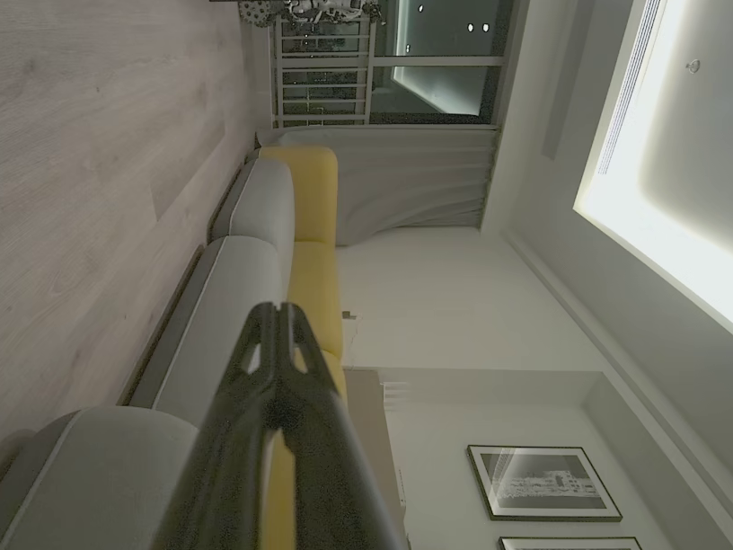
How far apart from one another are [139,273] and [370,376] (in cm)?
166.2

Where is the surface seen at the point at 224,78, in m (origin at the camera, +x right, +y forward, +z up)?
(-0.795, 2.337, 1.110)

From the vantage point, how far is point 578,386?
2.934 m

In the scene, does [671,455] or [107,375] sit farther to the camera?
[671,455]

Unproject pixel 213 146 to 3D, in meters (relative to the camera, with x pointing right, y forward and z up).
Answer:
(-0.770, 2.105, 0.655)

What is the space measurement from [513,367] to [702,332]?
3.253 ft

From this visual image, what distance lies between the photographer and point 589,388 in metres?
2.939

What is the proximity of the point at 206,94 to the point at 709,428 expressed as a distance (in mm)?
3065

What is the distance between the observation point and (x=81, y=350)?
875 millimetres

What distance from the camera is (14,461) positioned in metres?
0.587

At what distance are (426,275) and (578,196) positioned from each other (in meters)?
1.285

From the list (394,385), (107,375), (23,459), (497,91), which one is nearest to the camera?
(23,459)

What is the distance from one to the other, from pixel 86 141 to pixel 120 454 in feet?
2.231

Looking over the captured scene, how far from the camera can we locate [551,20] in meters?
3.711

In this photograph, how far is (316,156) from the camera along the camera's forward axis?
3.059m

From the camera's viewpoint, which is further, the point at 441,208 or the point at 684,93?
the point at 441,208

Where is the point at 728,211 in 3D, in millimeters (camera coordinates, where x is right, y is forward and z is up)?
(1990, 2724, 355)

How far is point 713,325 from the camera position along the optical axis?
2618 mm

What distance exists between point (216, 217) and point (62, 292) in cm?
142.0

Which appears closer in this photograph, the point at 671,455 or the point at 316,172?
the point at 671,455

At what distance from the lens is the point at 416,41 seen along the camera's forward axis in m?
3.893

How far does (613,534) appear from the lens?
229.1 cm

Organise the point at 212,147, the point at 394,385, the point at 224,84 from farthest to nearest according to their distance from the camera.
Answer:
the point at 394,385 → the point at 224,84 → the point at 212,147
